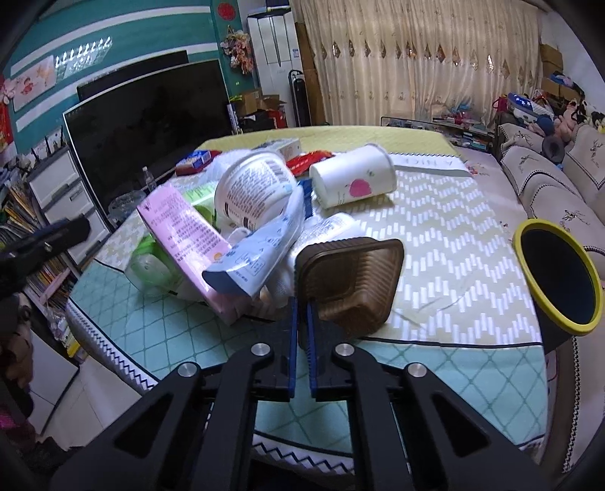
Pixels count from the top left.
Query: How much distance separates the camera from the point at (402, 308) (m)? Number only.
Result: 0.165
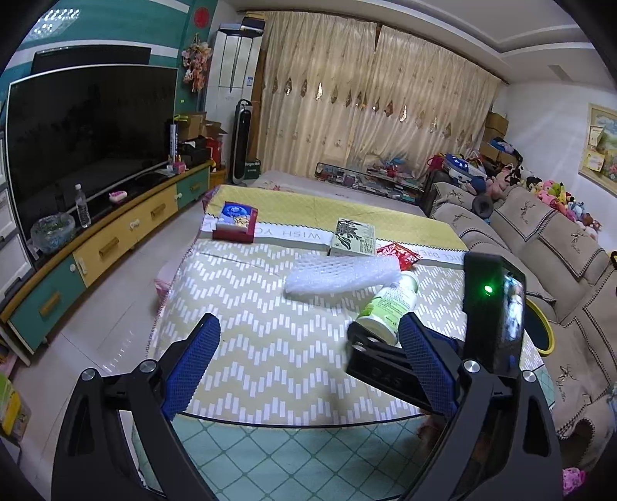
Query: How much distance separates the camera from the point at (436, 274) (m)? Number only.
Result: 0.417
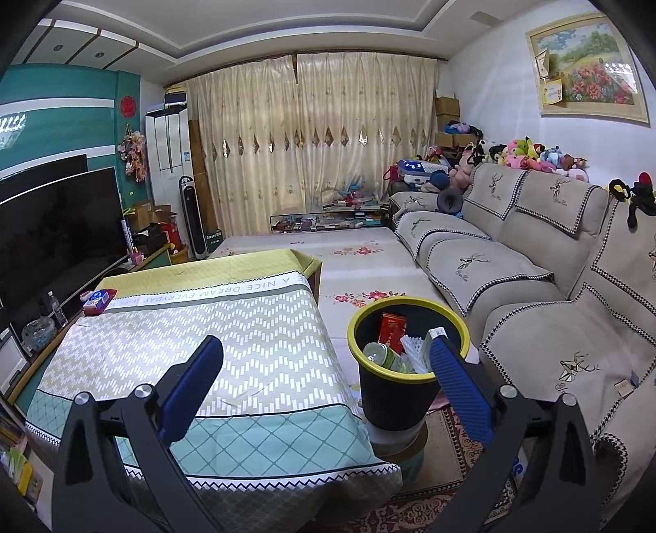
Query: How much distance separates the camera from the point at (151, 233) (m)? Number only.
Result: 2.018
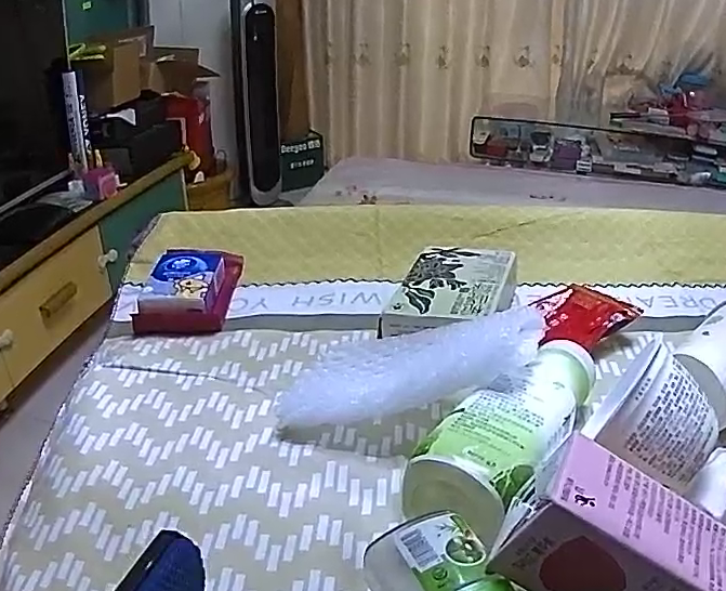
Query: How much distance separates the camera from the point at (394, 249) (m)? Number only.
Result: 0.609
